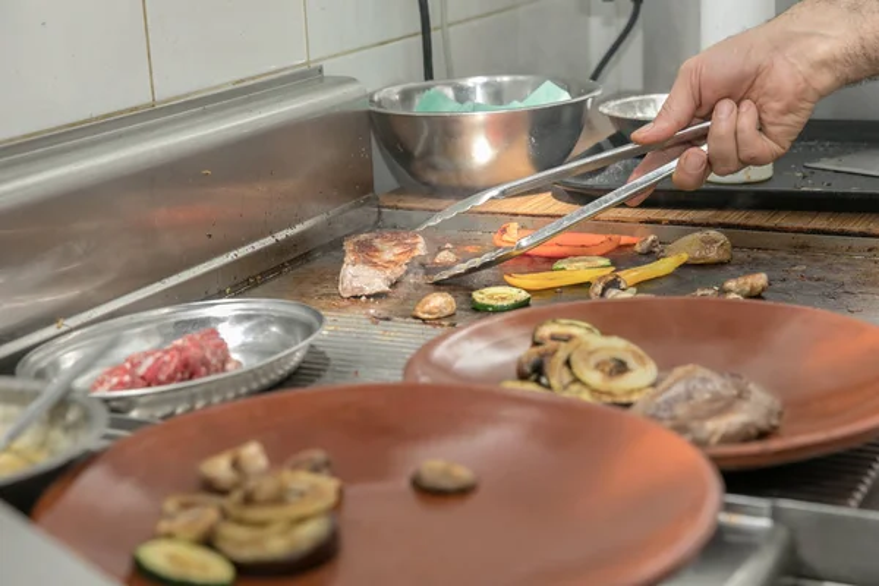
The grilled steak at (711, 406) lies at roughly 1.12 m from the camera.
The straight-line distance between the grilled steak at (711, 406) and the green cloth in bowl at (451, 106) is 0.75 m.
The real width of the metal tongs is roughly 0.04 m.
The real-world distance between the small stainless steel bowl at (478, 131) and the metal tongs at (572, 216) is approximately 0.24 m.
